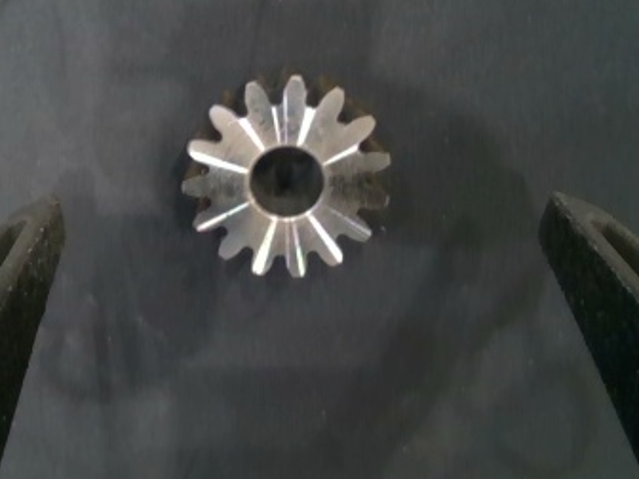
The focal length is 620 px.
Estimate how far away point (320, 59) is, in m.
0.14
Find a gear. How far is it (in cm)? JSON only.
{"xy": [299, 204], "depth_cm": 13.1}
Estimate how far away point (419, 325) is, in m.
0.16
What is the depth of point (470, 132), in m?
0.14
